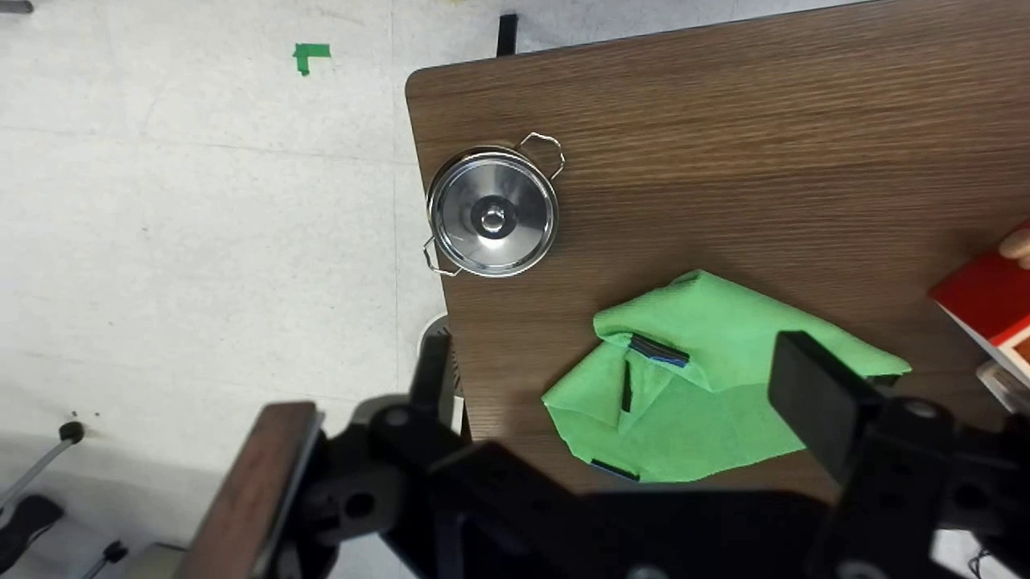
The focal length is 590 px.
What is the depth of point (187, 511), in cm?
188.8
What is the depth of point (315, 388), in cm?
160.4
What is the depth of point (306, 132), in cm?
129.5
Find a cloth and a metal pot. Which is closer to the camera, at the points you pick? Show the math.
Cloth: pixel (692, 425), depth ≈ 54.5 cm
Metal pot: pixel (492, 203), depth ≈ 46.7 cm
Compare the depths: 46.7 < 54.5
Closer to the camera: metal pot
